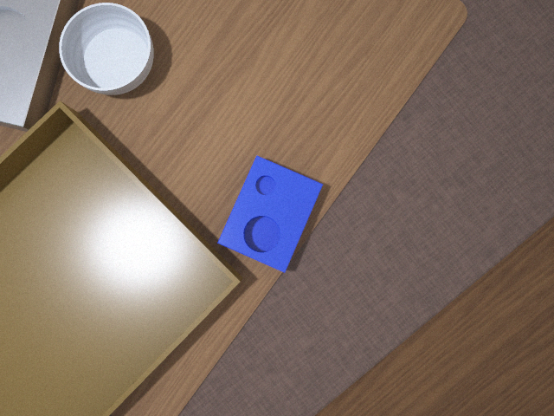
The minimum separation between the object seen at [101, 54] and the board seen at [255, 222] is 9.2 cm.
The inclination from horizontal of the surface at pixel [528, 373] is 0°.
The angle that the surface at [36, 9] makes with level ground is 0°.
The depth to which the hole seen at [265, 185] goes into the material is 0.6 cm.
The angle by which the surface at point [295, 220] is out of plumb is 90°.
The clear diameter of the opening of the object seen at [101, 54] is 5.7 cm.
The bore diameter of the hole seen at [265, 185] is 1.3 cm.
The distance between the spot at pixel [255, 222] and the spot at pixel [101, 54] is 16.1 cm.
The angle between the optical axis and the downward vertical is 5°.
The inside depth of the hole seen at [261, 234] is 1.2 cm.
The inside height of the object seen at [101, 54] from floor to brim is 1.9 cm.
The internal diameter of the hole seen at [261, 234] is 2.4 cm.
